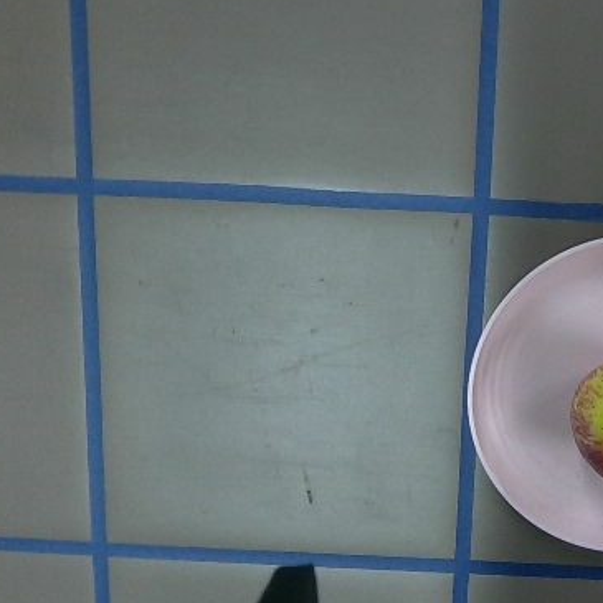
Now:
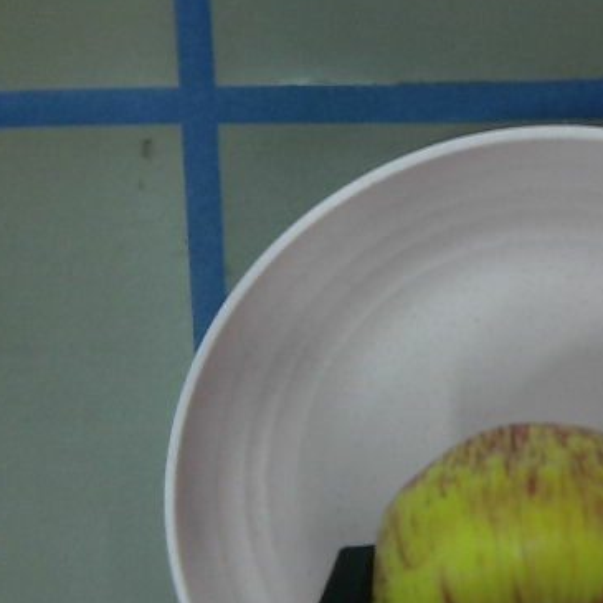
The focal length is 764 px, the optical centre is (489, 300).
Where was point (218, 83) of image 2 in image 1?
[491, 196]
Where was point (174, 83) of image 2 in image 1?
[471, 195]
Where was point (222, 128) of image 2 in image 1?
[491, 217]
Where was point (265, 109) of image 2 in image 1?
[512, 210]
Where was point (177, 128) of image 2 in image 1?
[470, 215]
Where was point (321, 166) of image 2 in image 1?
[534, 236]
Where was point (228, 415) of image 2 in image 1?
[492, 345]
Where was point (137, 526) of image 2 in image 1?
[429, 395]
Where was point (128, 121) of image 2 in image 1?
[448, 210]
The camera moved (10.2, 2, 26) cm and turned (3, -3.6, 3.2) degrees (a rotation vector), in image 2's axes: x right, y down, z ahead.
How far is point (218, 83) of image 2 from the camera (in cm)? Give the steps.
In image 1: (491, 196)
Lens distortion: small
With the camera's turn undone = (491, 196) rotated by (-3, 3.6, -3.2) degrees = (534, 235)
Shift in x = 534 - 218 = 316 px
Pixels from centre = 534 - 489 = 45 px
Depth = (focal length * move right - pixels from centre * move ahead) / shift = (764 * 10.2 - 45 * 26) / 316 = (7792.8 - 1170) / 316 = 6622.8 / 316 = 21.0 cm
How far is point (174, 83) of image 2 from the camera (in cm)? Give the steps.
In image 1: (471, 195)
Lens distortion: small
With the camera's turn undone = (471, 195) rotated by (-3, 3.6, -3.2) degrees = (514, 235)
Shift in x = 514 - 174 = 340 px
Pixels from centre = 514 - 489 = 25 px
Depth = (focal length * move right - pixels from centre * move ahead) / shift = (764 * 10.2 - 25 * 26) / 340 = (7792.8 - 650) / 340 = 7142.8 / 340 = 21.0 cm
